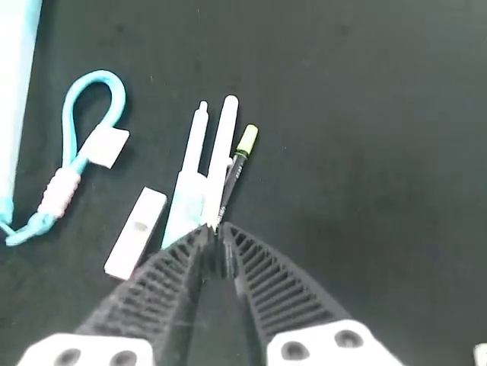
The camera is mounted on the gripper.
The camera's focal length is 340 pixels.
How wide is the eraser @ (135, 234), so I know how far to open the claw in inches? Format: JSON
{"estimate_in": 0.7}
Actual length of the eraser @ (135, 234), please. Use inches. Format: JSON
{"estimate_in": 2.4}
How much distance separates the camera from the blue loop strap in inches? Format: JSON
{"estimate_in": 8.6}
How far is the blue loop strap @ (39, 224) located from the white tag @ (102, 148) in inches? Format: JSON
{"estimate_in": 2.5}
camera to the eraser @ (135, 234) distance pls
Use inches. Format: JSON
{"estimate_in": 8.9}
